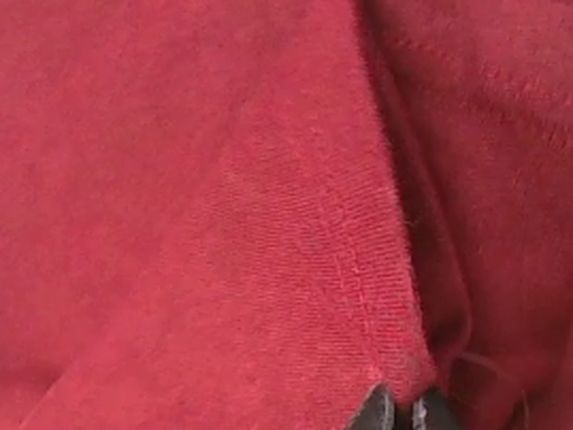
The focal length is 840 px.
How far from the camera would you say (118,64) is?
7.67 inches

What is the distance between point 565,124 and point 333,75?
1.68 inches

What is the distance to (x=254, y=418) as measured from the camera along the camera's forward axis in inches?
6.31

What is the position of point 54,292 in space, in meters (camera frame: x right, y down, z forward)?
(-0.056, 0.019, 0.212)

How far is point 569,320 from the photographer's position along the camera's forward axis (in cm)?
14.1

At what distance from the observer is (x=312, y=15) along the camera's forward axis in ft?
0.526

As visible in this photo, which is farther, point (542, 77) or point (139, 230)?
point (139, 230)

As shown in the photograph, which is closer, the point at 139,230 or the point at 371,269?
the point at 371,269

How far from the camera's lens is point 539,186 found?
14.2cm

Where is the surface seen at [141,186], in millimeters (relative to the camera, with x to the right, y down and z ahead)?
(-32, -6, 195)

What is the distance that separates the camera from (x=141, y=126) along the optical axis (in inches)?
7.61

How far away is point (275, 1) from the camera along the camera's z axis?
0.560 ft

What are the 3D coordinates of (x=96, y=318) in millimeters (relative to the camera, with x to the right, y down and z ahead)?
(-44, 25, 205)

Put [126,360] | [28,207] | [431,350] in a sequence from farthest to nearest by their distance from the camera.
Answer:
[28,207], [126,360], [431,350]

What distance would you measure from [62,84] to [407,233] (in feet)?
0.320

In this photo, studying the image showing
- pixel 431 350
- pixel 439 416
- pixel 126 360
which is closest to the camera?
pixel 439 416

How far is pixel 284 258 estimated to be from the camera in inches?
6.11

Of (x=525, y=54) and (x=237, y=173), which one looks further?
(x=237, y=173)

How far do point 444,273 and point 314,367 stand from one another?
0.097 ft

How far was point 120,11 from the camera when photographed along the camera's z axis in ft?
0.634

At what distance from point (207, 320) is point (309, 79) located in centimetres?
5.0

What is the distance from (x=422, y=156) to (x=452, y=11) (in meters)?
0.026

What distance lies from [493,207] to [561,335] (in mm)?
26
